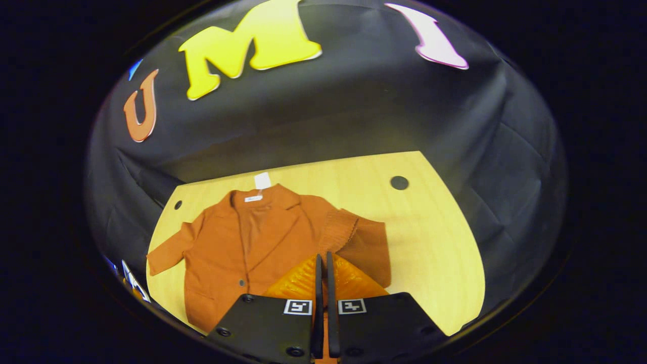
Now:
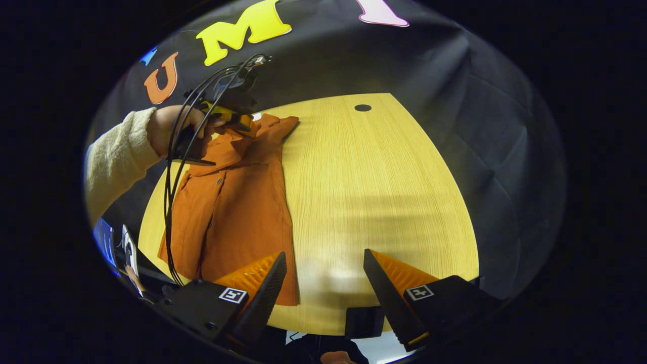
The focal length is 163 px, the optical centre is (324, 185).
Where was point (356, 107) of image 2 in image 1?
[390, 179]
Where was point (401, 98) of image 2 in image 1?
[431, 157]
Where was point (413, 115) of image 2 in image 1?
[437, 171]
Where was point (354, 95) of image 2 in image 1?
[381, 155]
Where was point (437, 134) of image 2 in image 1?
[454, 185]
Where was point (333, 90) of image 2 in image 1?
[361, 149]
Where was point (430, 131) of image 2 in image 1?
[449, 184]
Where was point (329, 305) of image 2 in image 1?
out of view
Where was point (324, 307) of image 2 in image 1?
out of view
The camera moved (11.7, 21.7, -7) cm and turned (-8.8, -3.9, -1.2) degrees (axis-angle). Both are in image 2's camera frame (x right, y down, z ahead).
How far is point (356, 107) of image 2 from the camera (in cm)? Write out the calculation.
Match in image 1: (390, 179)
Lens distortion: too large to triangulate
Estimated depth ≈ 47.1 cm
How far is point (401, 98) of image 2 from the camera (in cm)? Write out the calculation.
Match in image 1: (431, 157)
Lens distortion: too large to triangulate
Estimated depth ≈ 52.9 cm
